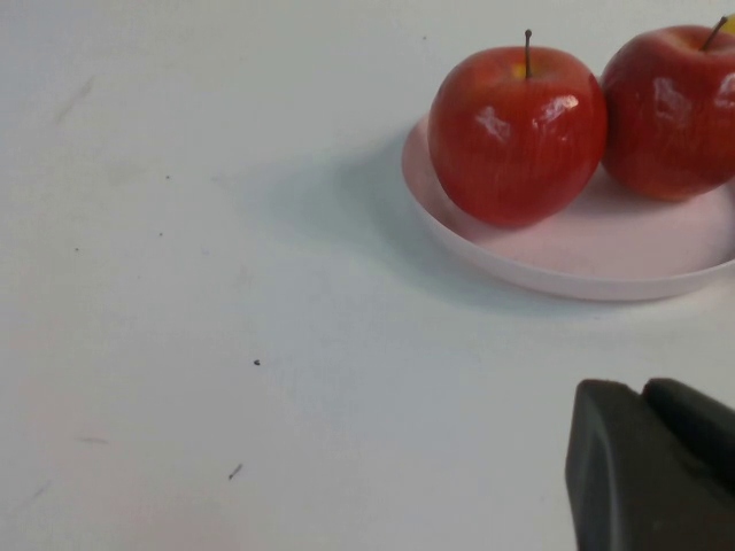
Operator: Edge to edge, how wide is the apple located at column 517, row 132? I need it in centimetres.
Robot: I'd put it at 8.1 cm.
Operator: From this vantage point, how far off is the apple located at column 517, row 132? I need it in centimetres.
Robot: Maybe 28.9 cm.
